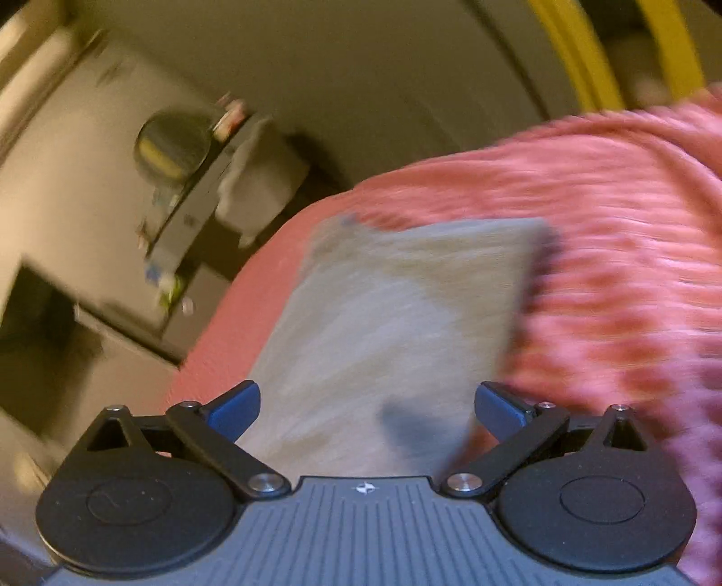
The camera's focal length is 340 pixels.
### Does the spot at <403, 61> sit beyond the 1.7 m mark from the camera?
no

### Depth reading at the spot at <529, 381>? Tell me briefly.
Depth: 0.136 m.

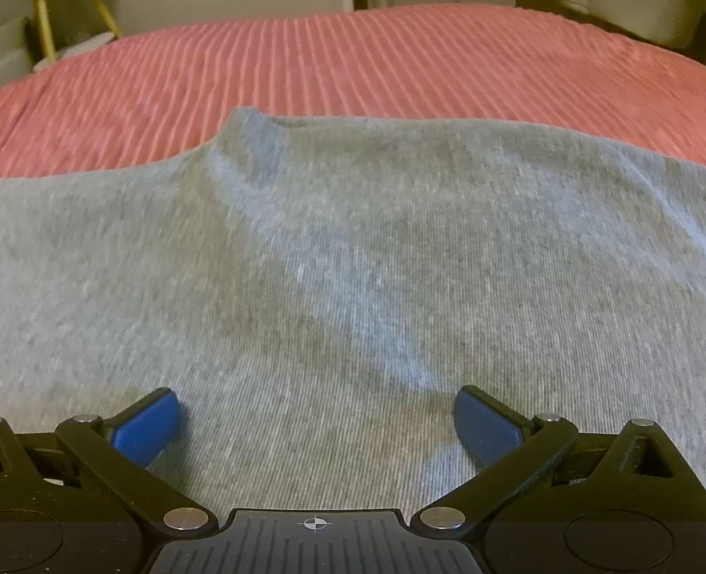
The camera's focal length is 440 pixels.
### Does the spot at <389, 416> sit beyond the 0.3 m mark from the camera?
no

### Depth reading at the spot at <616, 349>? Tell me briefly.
Depth: 0.134 m.

